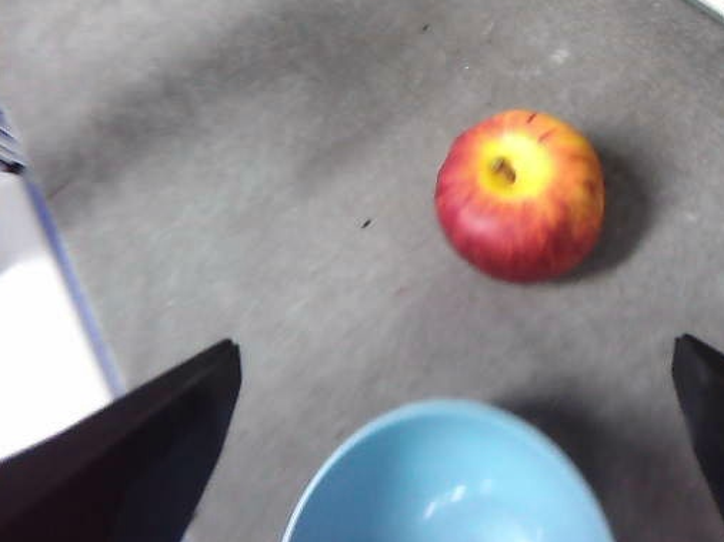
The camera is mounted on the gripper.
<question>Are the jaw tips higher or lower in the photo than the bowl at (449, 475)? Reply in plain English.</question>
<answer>The jaw tips are higher in the photo.</answer>
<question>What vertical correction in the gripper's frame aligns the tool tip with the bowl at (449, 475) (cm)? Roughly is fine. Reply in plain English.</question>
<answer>In the tool frame, the vertical correction needed to align with the bowl at (449, 475) is 13 cm down.</answer>
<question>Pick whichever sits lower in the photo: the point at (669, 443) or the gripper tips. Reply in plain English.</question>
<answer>The point at (669, 443) is lower in the photo.</answer>
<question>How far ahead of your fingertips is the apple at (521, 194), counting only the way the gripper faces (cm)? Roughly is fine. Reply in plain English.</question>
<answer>Counting only the direction the gripper points, the apple at (521, 194) is ahead of the jaw tips by 14 cm.</answer>
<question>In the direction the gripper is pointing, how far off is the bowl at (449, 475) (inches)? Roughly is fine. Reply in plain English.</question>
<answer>For the fingertips to be even with the bowl at (449, 475), the arm must advance 4 in.</answer>
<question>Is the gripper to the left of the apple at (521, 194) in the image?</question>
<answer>Yes.</answer>
